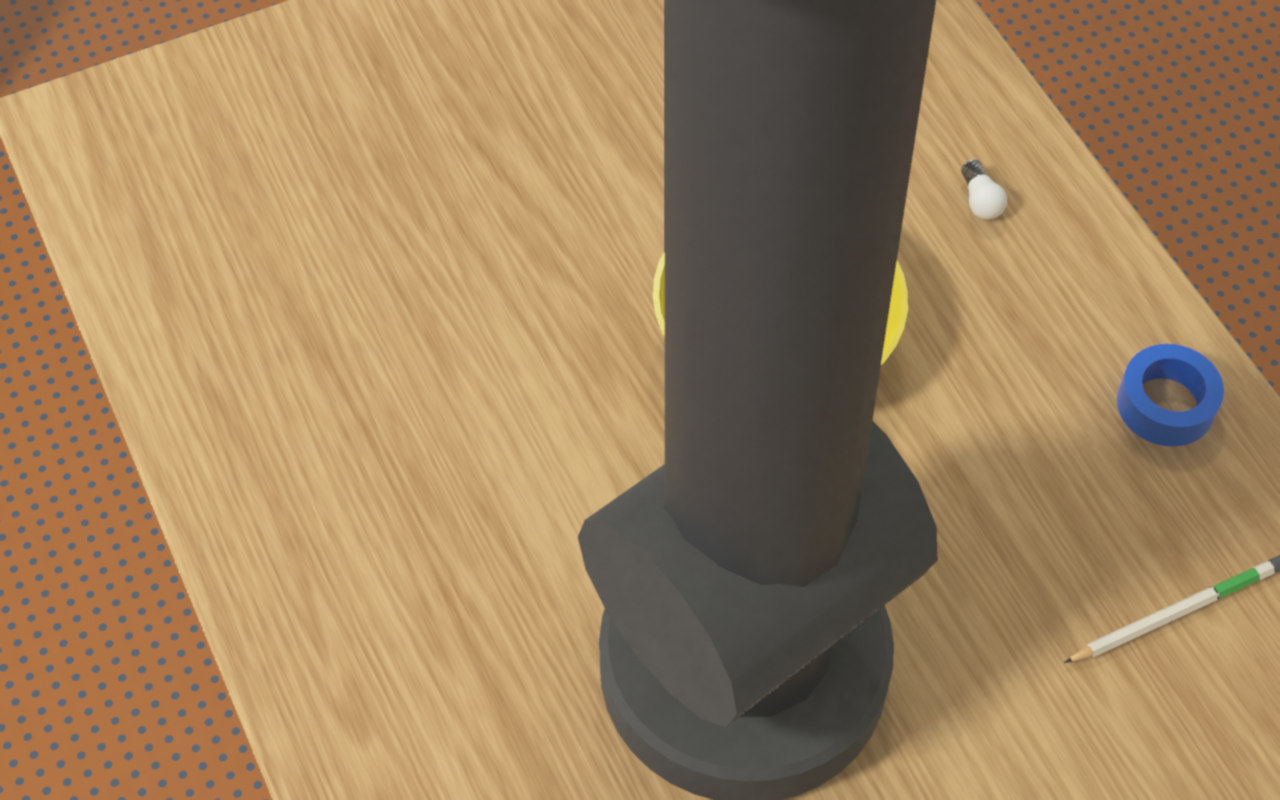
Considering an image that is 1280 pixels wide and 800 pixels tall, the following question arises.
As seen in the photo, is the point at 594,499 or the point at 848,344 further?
the point at 594,499

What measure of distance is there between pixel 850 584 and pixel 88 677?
1065 millimetres

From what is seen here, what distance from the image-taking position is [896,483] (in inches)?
33.08

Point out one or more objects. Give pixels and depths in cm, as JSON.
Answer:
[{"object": "bulb", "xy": [983, 191], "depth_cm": 110.4}]

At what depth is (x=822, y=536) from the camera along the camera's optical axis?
2.619 feet

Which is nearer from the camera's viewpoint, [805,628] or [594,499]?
[805,628]

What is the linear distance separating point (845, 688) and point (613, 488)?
0.546ft

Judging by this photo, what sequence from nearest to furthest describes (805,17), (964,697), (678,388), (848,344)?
1. (805,17)
2. (848,344)
3. (678,388)
4. (964,697)

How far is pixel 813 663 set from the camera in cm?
89.8

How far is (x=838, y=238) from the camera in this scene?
636 mm

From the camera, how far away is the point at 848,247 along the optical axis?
0.643 meters

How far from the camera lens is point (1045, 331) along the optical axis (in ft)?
3.541

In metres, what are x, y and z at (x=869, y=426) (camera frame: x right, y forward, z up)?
(0.086, 0.769, -0.010)

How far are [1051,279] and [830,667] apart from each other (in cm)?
27.9

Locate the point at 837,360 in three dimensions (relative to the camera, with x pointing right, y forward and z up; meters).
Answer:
(0.067, 0.695, 0.013)

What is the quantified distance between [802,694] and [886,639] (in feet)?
0.170

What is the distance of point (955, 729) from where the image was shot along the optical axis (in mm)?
959

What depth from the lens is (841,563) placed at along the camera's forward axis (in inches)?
32.72
